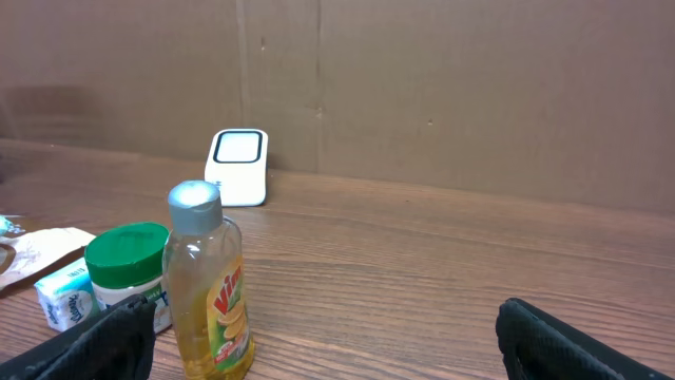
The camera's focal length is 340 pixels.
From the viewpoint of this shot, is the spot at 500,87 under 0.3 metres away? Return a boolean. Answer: false
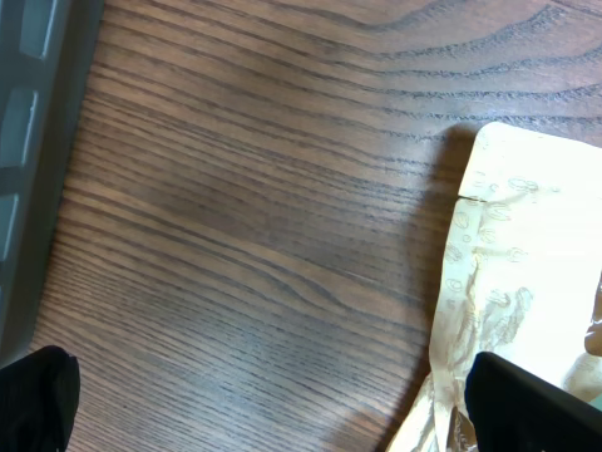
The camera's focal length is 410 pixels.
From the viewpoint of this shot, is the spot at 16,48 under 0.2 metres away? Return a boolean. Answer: true
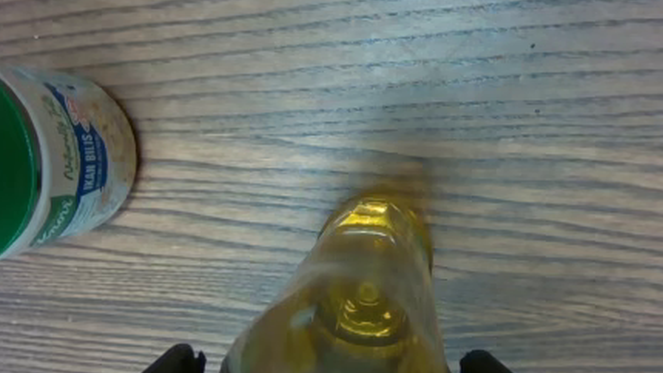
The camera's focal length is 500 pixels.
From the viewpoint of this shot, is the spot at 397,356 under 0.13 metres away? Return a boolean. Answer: true
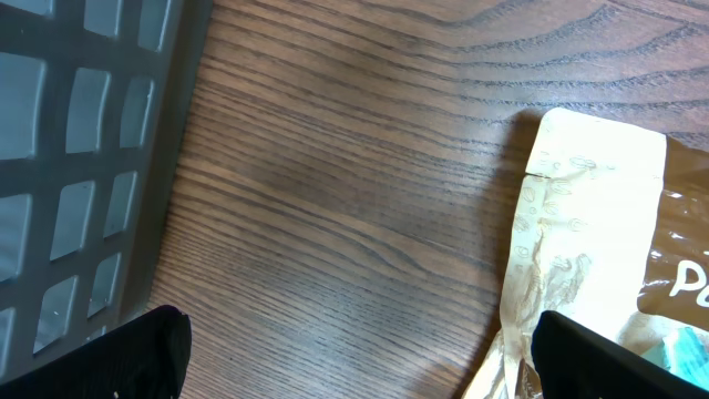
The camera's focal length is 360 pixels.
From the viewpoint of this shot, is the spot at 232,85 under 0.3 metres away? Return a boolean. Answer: true
